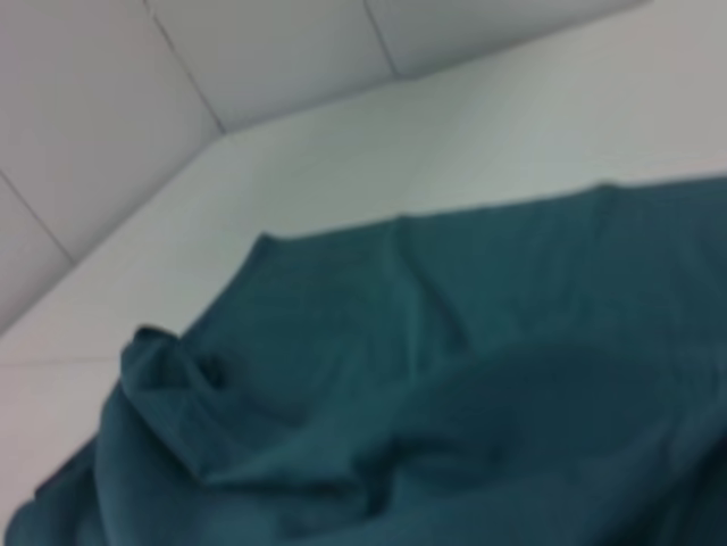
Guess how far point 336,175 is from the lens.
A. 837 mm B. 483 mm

A

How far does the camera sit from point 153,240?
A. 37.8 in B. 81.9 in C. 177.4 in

A

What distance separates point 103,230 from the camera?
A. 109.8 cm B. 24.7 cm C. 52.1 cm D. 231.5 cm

A

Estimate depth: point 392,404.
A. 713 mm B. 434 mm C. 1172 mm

B

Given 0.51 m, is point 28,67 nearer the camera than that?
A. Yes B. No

B

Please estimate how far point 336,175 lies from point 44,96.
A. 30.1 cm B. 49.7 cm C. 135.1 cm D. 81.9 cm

B

